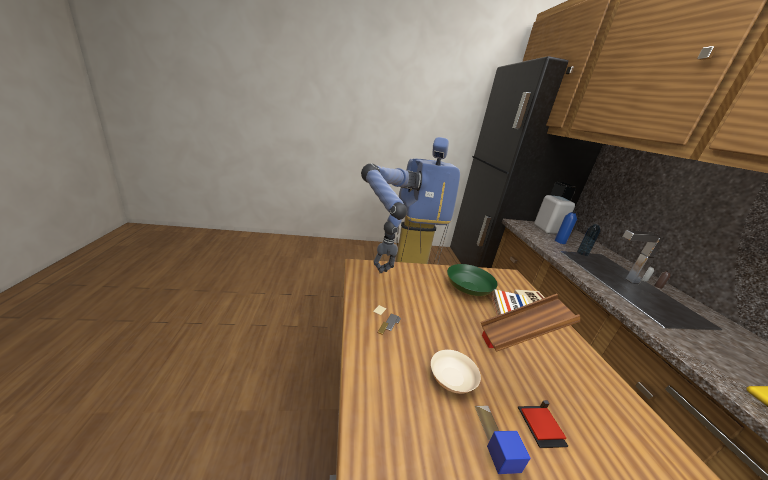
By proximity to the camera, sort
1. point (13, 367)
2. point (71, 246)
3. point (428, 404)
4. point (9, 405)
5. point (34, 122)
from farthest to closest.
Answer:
point (71, 246) > point (34, 122) > point (13, 367) > point (9, 405) > point (428, 404)

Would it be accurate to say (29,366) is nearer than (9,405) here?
No

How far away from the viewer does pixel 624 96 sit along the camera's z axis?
216.3 centimetres

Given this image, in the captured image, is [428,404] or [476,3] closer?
[428,404]

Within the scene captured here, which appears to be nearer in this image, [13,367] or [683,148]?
[683,148]

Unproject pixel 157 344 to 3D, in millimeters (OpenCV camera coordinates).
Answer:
(-1844, 851, 2330)

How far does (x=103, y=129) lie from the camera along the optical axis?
11.606 feet

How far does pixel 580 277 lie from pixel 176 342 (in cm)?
335.1

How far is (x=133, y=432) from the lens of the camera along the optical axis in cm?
174.8

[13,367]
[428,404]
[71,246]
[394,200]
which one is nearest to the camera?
[428,404]

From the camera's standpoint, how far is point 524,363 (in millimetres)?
1424

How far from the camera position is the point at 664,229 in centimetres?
249.1

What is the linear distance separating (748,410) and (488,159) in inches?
118.23

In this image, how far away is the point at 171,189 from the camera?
3933 mm

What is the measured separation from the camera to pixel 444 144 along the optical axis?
2074mm

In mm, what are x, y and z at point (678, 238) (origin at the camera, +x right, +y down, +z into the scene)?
(2451, -12, 2383)

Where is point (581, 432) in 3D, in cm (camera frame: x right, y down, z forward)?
(78.4, 76.5, 113.7)

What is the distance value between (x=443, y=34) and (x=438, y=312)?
11.278 ft

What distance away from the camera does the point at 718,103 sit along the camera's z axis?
163.9cm

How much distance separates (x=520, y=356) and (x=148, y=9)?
4.759m

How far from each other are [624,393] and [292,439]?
186.7 cm

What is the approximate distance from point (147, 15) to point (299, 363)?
400.2 centimetres

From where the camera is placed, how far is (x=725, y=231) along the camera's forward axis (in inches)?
82.49
